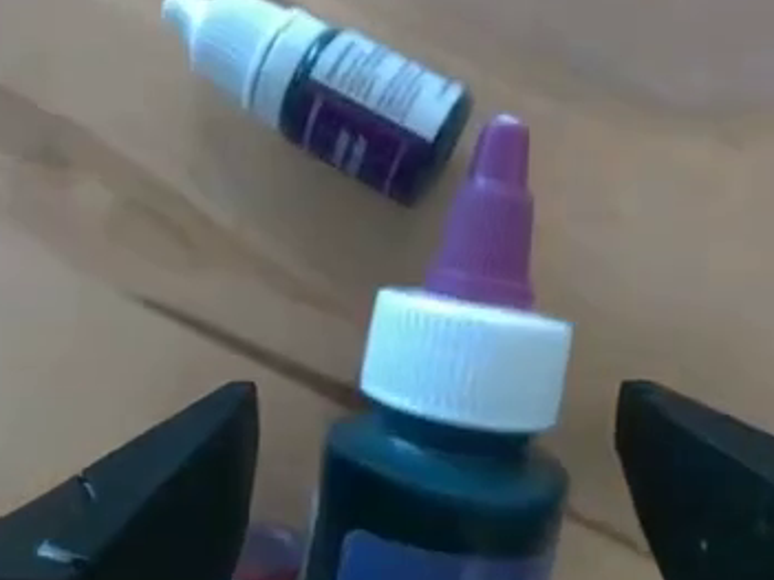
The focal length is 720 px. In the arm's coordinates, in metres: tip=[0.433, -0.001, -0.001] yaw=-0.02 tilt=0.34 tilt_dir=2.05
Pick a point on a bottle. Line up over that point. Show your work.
Bottle: pixel (349, 98)
Spot straight below the gripper: (458, 421)
Error right in the picture ≈ -0.015 m
Error up in the picture ≈ 0.047 m
Picture right, in the arm's axes = (cos(yaw), sin(yaw)) = (cos(-0.02), sin(-0.02)) = (1.000, -0.020)
Picture up, in the arm's axes = (-sin(yaw), cos(yaw)) = (0.020, 1.000)
Move = error right · picture right + error up · picture up = -0.015 · (1.000, -0.020) + 0.047 · (0.020, 1.000) = (-0.014, 0.047) m
New position = tip + move = (0.433, -0.001) + (-0.014, 0.047) = (0.419, 0.046) m
Length of the move = √((-0.014)² + 0.047²) = 0.049 m
Lined up to begin with (within 0.02 m)? 0.049 ≥ 0.02, so no
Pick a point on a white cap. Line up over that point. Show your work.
White cap: pixel (466, 358)
Spot straight below the gripper: (458, 421)
Error right in the picture ≈ 0.003 m
Error up in the picture ≈ 0.013 m
Picture right, in the arm's axes = (cos(yaw), sin(yaw)) = (cos(-0.02), sin(-0.02)) = (1.000, -0.020)
Picture up, in the arm's axes = (-sin(yaw), cos(yaw)) = (0.020, 1.000)
Move = error right · picture right + error up · picture up = 0.003 · (1.000, -0.020) + 0.013 · (0.020, 1.000) = (0.003, 0.013) m
New position = tip + move = (0.433, -0.001) + (0.003, 0.013) = (0.436, 0.012) m
Length of the move = √(0.003² + 0.013²) = 0.013 m
Lined up to begin with (within 0.02 m)? 0.013 < 0.02, so yes
